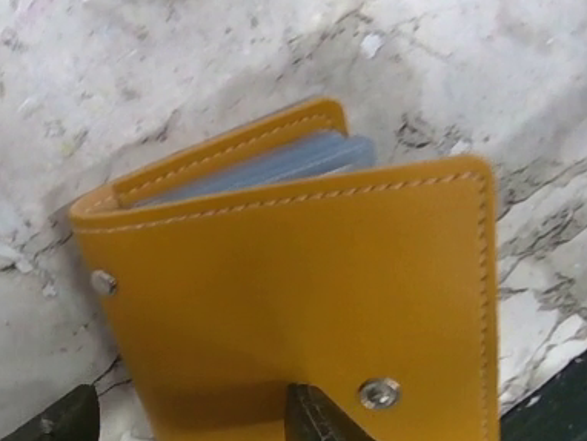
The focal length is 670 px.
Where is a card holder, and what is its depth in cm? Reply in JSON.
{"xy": [306, 280], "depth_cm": 13.5}
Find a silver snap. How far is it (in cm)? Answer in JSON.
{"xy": [378, 392], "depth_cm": 14.8}
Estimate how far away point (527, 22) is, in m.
0.188
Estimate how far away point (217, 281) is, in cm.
13.8
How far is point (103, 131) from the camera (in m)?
0.143
